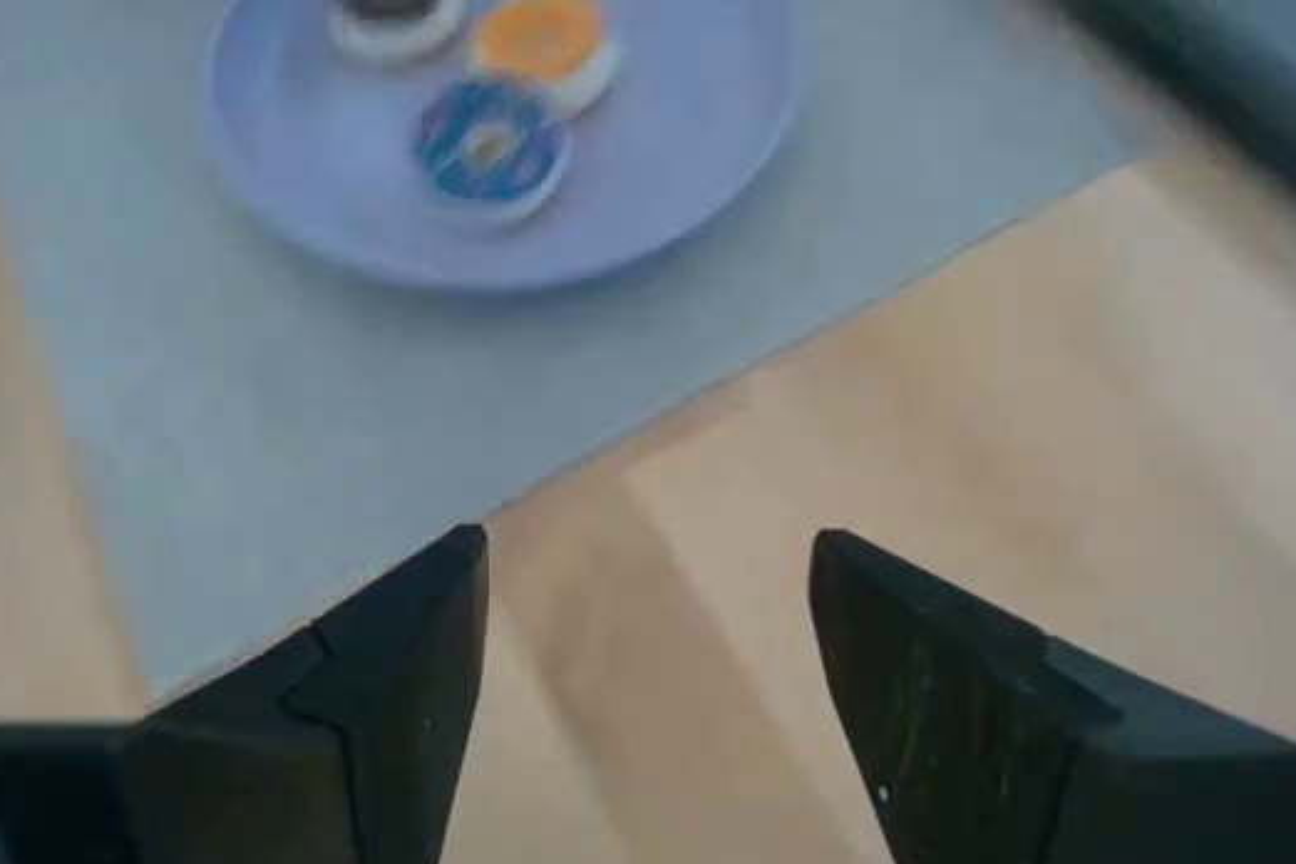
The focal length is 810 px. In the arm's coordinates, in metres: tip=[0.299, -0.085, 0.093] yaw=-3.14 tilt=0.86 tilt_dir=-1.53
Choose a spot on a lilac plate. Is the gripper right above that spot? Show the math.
Lilac plate: pixel (314, 112)
Spot straight below the gripper: (640, 724)
Error right in the image ≈ -0.110 m
Error up in the image ≈ 0.204 m
Image right, in the arm's axes = (cos(yaw), sin(yaw)) = (cos(-3.14), sin(-3.14)) = (-1.000, -0.002)
Image up, in the arm's axes = (-sin(yaw), cos(yaw)) = (0.002, -1.000)
Move = error right × image right + error up × image up = -0.110 × (-1.000, -0.002) + 0.204 × (0.002, -1.000) = (0.110, -0.204) m
Target = tip + move = (0.299, -0.085) + (0.110, -0.204) = (0.409, -0.289) m
Distance to move = √(0.110² + (-0.204)²) = 0.232 m
Lined up (within 0.02 m)? 0.232 ≥ 0.02, so no
